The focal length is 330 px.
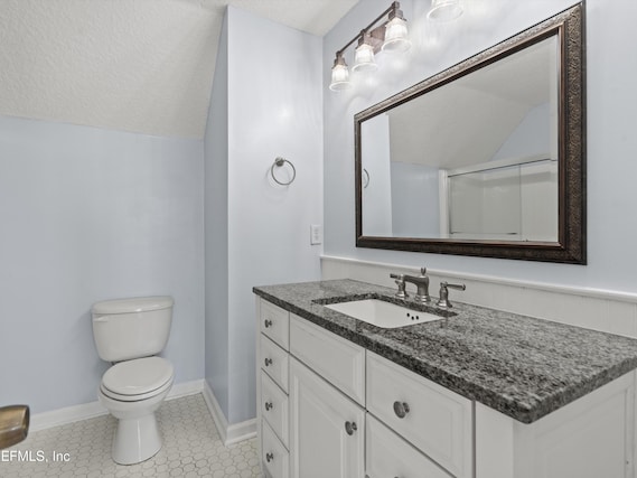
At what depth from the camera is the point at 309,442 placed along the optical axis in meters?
1.18

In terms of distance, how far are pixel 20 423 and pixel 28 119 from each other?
2.26 meters

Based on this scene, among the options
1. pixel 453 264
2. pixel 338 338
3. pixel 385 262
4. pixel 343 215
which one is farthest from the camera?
pixel 343 215

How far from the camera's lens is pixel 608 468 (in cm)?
80

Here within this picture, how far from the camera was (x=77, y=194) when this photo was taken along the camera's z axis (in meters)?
2.05

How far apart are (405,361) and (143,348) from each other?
1.83m

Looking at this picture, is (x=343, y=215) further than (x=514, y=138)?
Yes

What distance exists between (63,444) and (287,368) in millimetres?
1523

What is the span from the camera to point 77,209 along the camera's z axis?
6.72 feet

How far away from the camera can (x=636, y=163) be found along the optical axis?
0.92 meters

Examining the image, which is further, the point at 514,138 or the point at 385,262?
the point at 385,262

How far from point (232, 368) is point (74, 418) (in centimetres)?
113

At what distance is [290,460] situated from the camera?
130 cm

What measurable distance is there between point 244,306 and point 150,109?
140cm

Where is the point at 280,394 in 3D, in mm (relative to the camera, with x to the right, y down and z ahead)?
(-159, 640, 1371)

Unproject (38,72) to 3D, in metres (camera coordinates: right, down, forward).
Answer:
(-1.54, -0.92, 1.77)

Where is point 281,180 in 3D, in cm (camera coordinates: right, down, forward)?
(-23, -35, 202)

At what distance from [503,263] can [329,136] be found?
129 cm

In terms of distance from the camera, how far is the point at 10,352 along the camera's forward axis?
1.90 m

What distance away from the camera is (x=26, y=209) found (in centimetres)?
192

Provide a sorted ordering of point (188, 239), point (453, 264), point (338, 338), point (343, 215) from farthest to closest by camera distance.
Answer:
1. point (188, 239)
2. point (343, 215)
3. point (453, 264)
4. point (338, 338)

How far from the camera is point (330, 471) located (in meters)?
1.07
